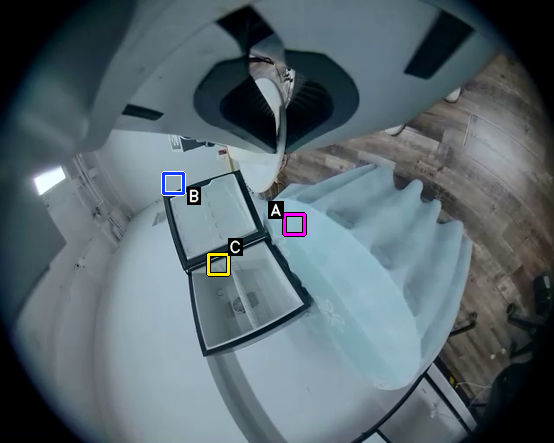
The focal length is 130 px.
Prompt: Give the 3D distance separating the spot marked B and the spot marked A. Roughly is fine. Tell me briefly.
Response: Looks like 3069 millimetres.

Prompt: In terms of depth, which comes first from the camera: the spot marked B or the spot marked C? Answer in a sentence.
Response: The spot marked C is closer to the camera.

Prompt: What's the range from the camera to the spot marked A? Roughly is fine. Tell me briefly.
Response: 388 millimetres, roughly.

